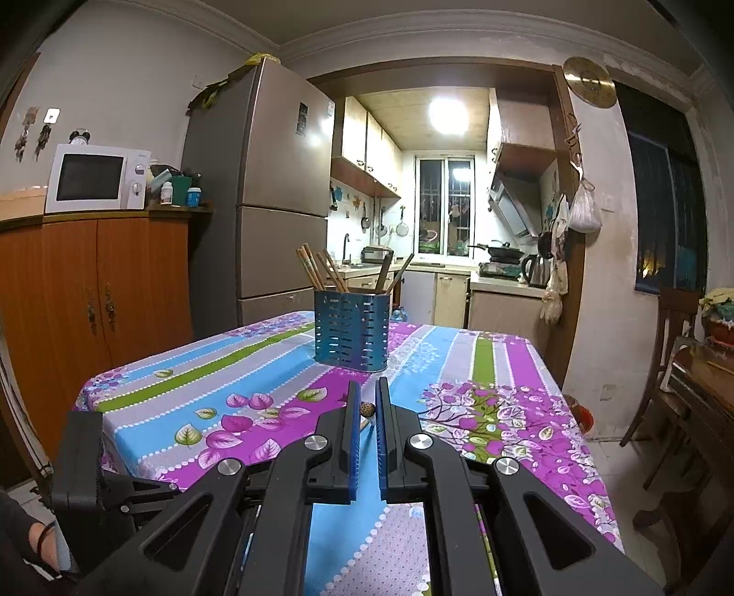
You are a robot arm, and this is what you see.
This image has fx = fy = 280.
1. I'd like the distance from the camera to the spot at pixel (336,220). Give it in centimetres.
269.9 centimetres from the camera.
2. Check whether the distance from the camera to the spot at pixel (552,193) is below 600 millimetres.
no
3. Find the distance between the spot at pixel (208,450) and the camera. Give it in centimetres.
Roughly 24.9 centimetres from the viewpoint.
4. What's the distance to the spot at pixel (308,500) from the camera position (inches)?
That's 2.5 inches.
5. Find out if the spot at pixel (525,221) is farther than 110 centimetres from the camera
yes
